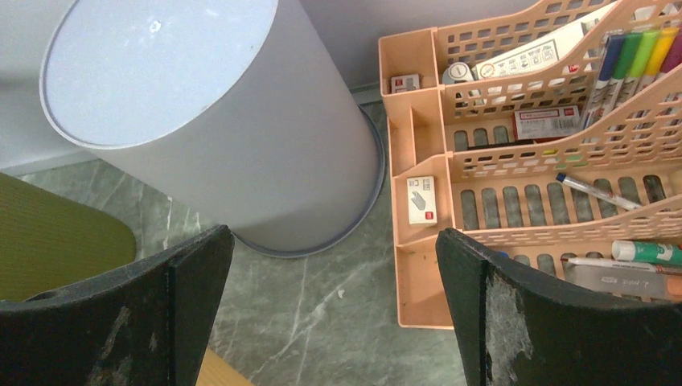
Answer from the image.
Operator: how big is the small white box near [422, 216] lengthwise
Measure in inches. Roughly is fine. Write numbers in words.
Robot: two inches
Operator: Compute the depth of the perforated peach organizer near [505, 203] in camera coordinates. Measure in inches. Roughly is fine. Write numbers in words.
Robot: sixteen inches
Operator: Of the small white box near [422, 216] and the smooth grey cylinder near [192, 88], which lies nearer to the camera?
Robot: the smooth grey cylinder
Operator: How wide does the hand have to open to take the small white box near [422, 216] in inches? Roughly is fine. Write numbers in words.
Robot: one inch
